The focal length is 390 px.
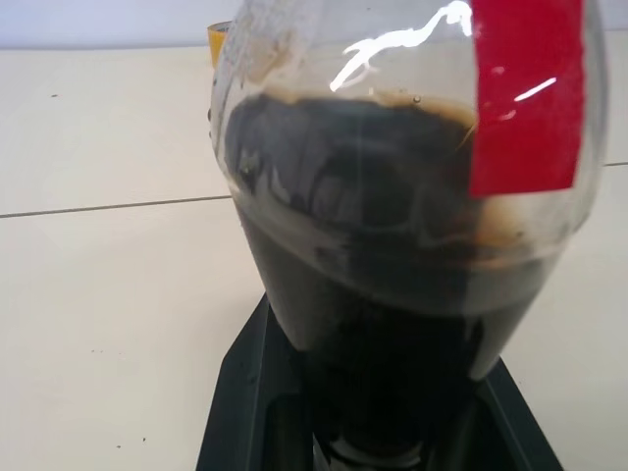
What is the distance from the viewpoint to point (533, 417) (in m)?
0.06

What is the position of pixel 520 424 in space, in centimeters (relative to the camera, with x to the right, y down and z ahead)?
(3.3, 3.0, 6.1)

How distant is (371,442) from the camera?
0.07 meters

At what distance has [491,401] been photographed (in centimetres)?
6.4

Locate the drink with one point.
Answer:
(374, 295)

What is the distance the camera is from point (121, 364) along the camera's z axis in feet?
0.40

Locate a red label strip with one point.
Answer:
(524,92)

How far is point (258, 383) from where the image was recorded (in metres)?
0.06

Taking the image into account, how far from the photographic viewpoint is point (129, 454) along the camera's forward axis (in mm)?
103

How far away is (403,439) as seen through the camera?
0.07 metres

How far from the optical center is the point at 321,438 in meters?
0.07

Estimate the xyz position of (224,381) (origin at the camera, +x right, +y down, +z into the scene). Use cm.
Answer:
(-1.5, 2.3, 6.3)
